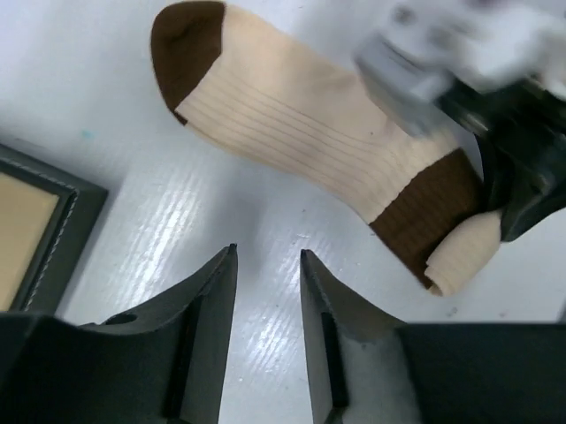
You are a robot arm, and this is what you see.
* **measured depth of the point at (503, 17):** 0.102 meters
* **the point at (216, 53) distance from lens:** 0.209 meters
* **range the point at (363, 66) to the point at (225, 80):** 0.113 meters
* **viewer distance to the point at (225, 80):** 0.212 meters
